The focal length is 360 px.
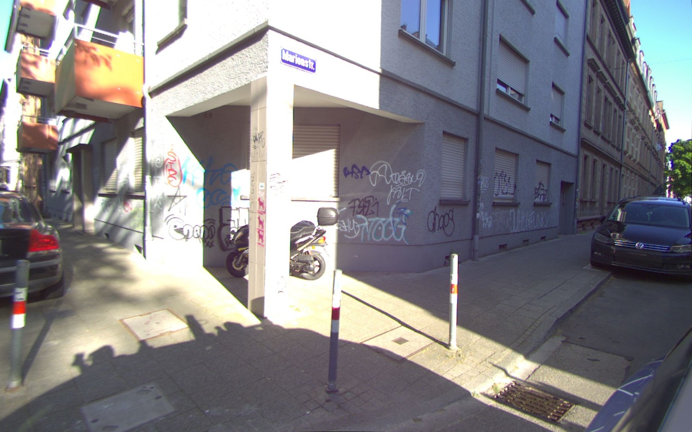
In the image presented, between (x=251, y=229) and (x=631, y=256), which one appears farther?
(x=631, y=256)

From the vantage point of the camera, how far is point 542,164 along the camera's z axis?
12128 millimetres

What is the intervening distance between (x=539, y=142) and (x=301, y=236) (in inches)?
363

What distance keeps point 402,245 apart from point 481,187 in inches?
112

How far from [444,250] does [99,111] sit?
28.2 ft

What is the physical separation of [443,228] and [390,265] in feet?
4.75

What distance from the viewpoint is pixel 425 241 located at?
22.6 ft

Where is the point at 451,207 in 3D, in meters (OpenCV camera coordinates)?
(2.32, -0.09, 7.53)

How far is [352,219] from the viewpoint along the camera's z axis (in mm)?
6829

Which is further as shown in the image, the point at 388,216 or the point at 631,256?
the point at 631,256

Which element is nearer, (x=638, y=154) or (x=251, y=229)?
(x=251, y=229)

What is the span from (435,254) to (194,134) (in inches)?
205

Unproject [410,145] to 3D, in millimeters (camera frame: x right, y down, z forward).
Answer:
(1303, -1210, 6763)

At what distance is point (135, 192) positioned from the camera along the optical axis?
7.86 meters

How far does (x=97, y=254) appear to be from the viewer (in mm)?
7722

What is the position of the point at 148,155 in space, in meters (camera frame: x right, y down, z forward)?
(-3.83, -1.08, 7.09)

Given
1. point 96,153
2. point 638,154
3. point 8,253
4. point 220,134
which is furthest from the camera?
point 638,154

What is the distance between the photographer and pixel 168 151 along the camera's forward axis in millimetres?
6765

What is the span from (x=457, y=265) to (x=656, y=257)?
12.6 feet

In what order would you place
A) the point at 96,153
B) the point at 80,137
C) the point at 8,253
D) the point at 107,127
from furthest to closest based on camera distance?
the point at 80,137 → the point at 96,153 → the point at 107,127 → the point at 8,253

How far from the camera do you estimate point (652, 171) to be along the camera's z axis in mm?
40424

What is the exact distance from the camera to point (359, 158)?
267 inches

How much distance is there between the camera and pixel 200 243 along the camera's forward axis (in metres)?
6.89
